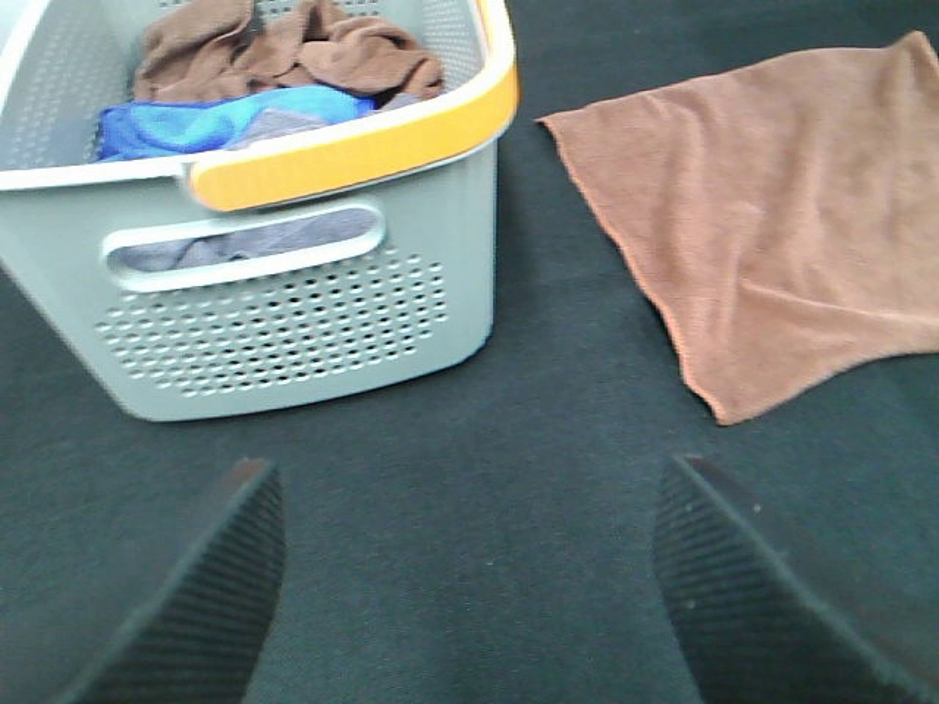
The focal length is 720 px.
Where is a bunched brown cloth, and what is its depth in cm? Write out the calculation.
Pixel: (278, 50)
Opposite edges: (144, 51), (426, 51)
Apparent size = 426 − 144 = 282 px
Actual size ≈ 21.5 cm
Distance = focal length × actual size / apparent size = 720 × 21.5 / 282 = 54.9 cm
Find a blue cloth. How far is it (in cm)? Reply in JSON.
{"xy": [220, 118], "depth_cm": 50.0}
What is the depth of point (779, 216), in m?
0.51
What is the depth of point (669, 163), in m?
0.56
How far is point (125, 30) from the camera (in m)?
0.57
